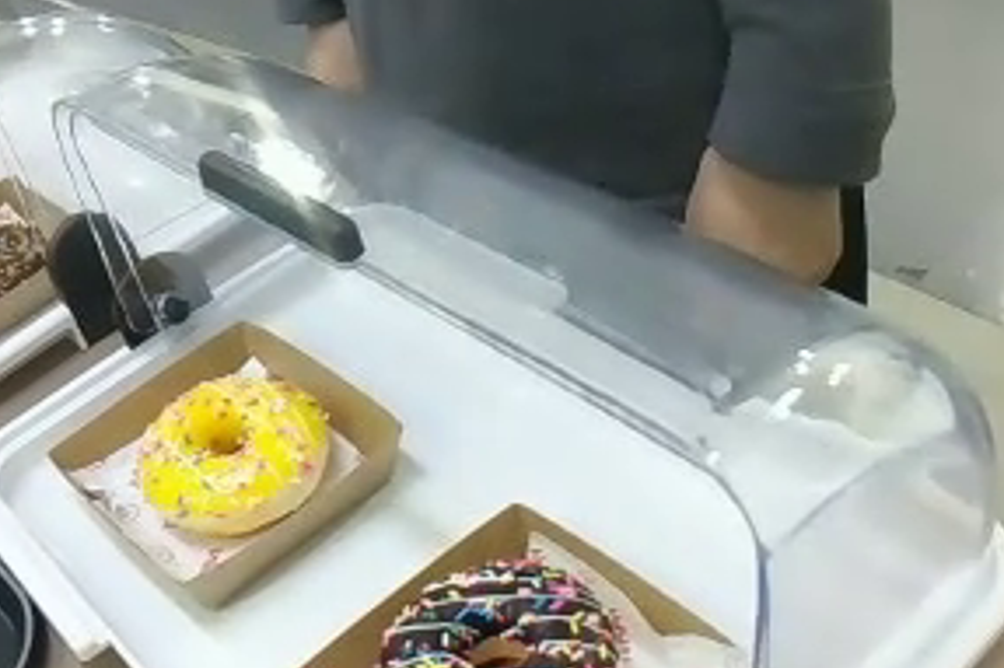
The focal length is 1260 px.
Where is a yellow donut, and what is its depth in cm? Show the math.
Location: (236, 449)
Endpoints: (141, 456), (327, 456)
Span in the image = 327 − 141 = 186 px
Actual span ≈ 9.1 cm
Distance from the camera = focal length × actual span ÷ span in the image = 1260 × 9.1 ÷ 186 = 61.6 cm
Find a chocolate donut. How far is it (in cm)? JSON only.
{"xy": [498, 666], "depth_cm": 45.6}
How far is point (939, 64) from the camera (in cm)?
217.7
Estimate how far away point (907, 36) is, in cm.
227.8
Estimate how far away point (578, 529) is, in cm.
54.1
